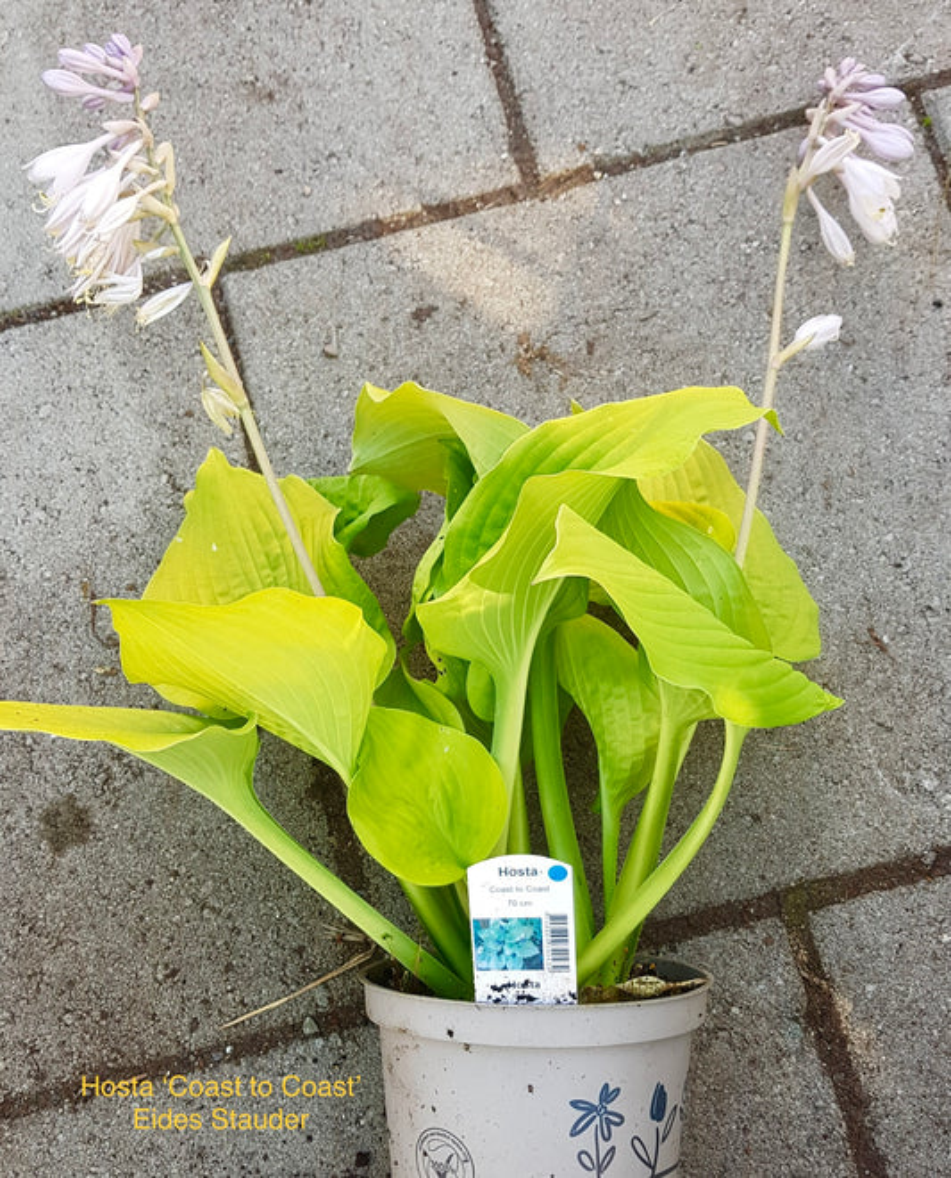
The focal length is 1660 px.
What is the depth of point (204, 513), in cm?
97.3
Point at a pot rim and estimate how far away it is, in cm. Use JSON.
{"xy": [539, 1018], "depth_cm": 92.7}
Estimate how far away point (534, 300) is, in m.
1.20
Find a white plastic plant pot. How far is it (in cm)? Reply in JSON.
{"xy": [536, 1084], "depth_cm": 95.1}
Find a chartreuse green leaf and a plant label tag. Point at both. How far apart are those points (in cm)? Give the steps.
Chartreuse green leaf: pixel (514, 614), depth ≈ 91.5 cm
Plant label tag: pixel (523, 930), depth ≈ 94.3 cm
Gap across the image ≈ 17.9 cm
Depth gap = 94.3 − 91.5 = 2.8 cm
Total distance = √(gap across the image² + depth gap²) = √(17.9² + 2.8²) = 18.1 cm
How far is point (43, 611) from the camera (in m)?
1.19
